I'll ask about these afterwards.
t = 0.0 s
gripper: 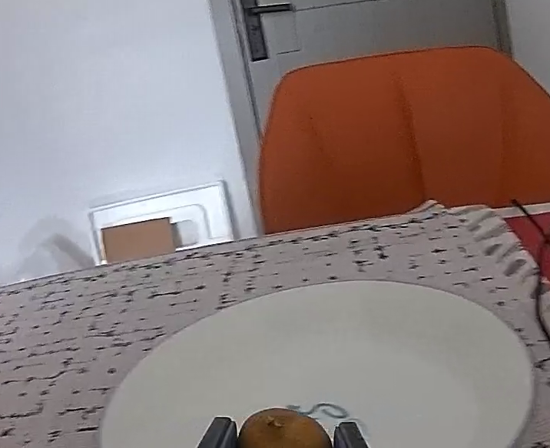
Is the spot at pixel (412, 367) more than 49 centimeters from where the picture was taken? No
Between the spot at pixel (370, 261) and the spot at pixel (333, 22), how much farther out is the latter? 120.0 centimeters
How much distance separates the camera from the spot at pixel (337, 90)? 82.2 centimeters
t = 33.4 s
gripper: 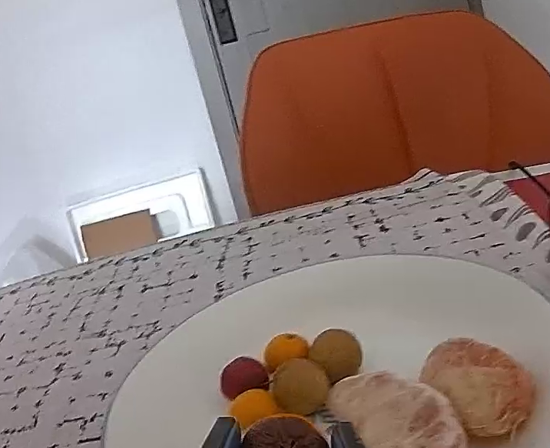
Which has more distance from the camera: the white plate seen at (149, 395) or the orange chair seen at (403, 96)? The orange chair
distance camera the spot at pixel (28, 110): 171.5 centimeters
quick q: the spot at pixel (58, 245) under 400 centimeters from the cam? Yes
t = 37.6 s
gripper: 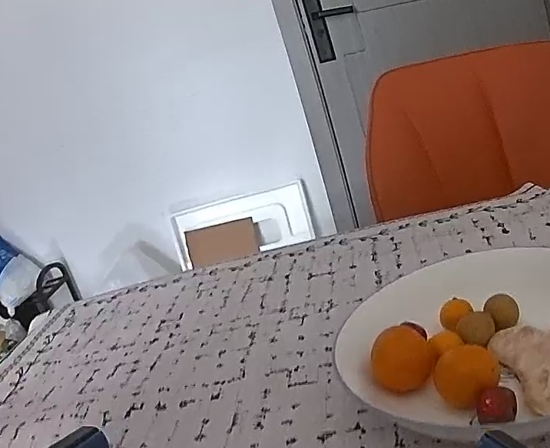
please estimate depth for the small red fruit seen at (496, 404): 27.3 centimeters
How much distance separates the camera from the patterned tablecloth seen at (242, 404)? 38.9 centimeters
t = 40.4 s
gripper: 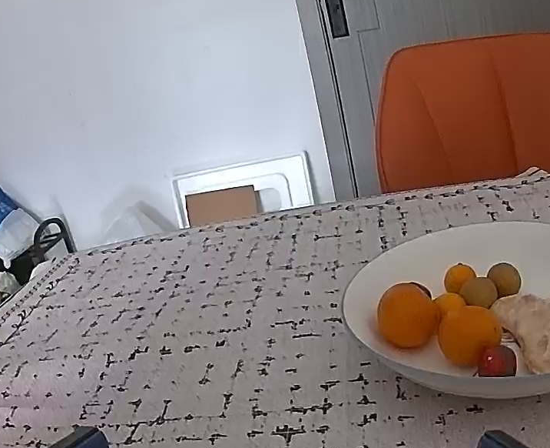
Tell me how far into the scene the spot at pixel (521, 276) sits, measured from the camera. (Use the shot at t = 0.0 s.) 37.7 centimeters
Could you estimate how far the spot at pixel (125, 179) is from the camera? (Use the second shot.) 179.9 centimeters
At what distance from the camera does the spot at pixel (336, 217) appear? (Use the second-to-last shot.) 192.4 centimeters
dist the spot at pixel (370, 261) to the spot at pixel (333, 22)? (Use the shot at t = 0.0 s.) 136.5 centimeters
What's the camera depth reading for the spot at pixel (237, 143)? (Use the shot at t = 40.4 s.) 193.0 centimeters
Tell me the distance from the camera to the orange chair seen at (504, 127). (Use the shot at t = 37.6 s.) 88.3 centimeters
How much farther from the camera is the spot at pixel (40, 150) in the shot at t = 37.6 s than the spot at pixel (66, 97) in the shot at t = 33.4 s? 26.3 centimeters
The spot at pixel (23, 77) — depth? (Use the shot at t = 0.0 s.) 174.4 centimeters
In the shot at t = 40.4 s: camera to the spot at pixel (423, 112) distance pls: 86.0 centimeters
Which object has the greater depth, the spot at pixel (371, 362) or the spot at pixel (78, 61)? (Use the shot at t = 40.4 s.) The spot at pixel (78, 61)
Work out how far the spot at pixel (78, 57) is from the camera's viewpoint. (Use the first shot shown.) 172.4 centimeters
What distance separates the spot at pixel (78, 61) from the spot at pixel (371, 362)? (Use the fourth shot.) 183.0 centimeters
